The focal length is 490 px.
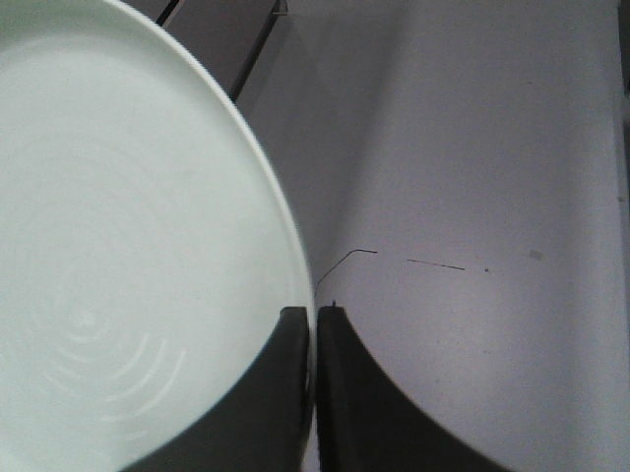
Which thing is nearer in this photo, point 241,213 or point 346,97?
point 241,213

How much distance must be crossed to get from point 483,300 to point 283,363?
3.882 feet

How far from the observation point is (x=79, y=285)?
0.17 metres

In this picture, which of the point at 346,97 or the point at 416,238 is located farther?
the point at 346,97

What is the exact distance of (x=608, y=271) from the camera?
3.837ft

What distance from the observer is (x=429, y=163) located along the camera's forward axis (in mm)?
1462

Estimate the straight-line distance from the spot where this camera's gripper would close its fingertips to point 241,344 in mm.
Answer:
37

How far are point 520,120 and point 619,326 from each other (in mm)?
681

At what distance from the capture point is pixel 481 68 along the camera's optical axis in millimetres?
1664

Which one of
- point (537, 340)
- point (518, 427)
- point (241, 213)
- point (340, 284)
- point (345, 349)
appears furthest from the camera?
point (340, 284)

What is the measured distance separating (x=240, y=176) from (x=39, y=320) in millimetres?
91

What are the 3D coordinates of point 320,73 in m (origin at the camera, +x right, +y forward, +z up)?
(0.028, 1.805, 0.539)

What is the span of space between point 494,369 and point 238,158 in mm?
1095

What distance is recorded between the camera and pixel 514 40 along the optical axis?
5.627ft

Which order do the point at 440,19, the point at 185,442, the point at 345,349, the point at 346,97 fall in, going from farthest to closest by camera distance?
the point at 440,19
the point at 346,97
the point at 345,349
the point at 185,442

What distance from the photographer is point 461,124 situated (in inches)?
60.30

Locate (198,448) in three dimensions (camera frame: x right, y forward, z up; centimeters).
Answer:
(-1.5, 6.6, -3.1)

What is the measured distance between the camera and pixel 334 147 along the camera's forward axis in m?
1.57

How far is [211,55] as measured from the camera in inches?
58.63

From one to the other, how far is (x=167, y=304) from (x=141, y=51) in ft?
0.26

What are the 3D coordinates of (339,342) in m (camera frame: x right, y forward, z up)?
(0.005, 0.096, -0.025)

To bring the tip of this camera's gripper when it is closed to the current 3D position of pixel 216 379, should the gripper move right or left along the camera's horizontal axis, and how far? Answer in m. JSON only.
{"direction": "left", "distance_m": 0.030}

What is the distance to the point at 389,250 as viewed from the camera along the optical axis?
4.300 ft

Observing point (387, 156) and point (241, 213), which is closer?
point (241, 213)

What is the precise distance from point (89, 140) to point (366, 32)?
6.223 feet

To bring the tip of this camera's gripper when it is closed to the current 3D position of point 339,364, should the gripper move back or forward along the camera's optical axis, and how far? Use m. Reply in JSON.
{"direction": "back", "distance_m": 0.032}

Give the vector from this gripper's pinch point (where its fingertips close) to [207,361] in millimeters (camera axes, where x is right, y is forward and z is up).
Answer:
(-33, 32, -15)
